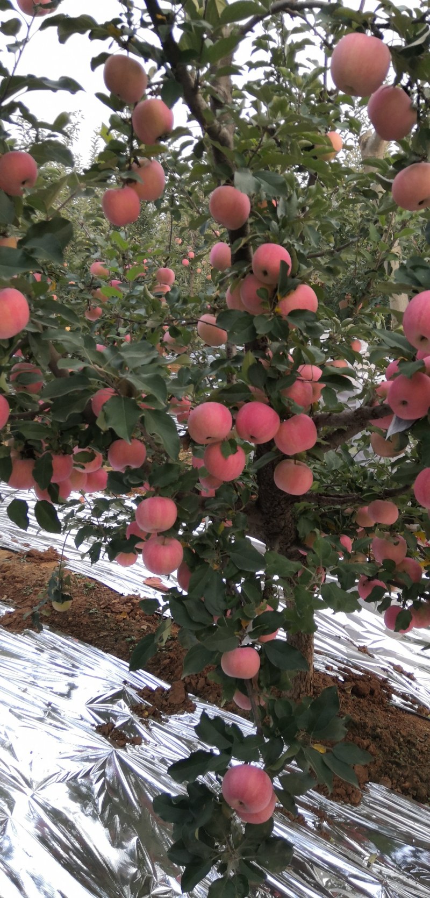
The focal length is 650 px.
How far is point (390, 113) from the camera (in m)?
0.911
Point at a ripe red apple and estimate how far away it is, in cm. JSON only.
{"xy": [359, 64], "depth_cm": 88.7}
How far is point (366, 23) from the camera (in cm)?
90.5
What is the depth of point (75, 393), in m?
0.979
